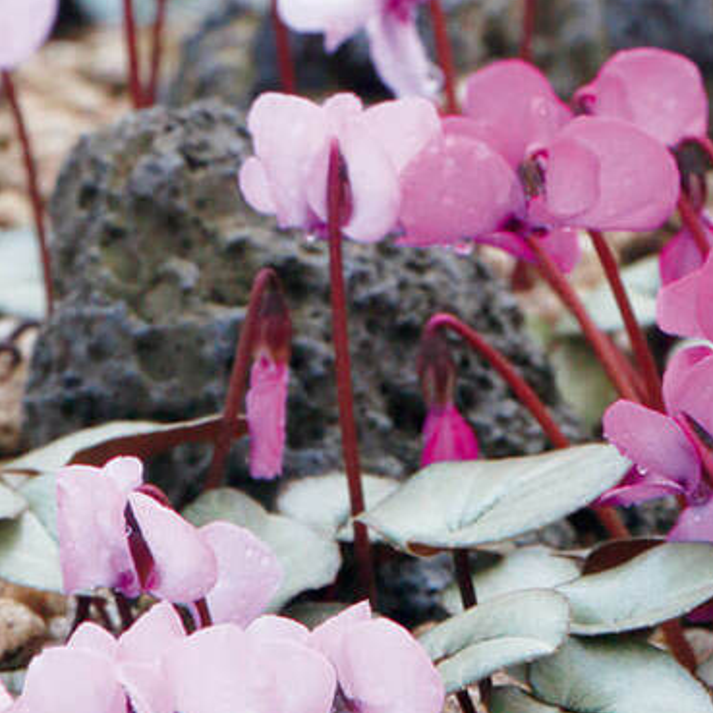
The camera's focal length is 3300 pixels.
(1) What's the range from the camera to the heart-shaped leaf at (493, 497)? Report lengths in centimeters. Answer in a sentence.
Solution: The distance between the lens and the heart-shaped leaf at (493, 497) is 28.4 cm.
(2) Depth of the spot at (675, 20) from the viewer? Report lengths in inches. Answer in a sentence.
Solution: From the lens, the spot at (675, 20) is about 18.2 in away.
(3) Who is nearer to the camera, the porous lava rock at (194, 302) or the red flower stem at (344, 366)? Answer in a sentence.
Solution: From the camera's viewpoint, the closer of the porous lava rock at (194, 302) and the red flower stem at (344, 366) is the red flower stem.
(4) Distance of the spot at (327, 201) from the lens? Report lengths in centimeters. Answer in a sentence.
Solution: Relative to the camera, the spot at (327, 201) sits at a depth of 27.5 cm.
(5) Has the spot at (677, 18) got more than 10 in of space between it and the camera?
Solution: yes
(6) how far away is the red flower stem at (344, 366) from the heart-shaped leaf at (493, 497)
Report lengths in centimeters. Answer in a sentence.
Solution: Taking depth into account, the heart-shaped leaf at (493, 497) and the red flower stem at (344, 366) are 2.0 cm apart.
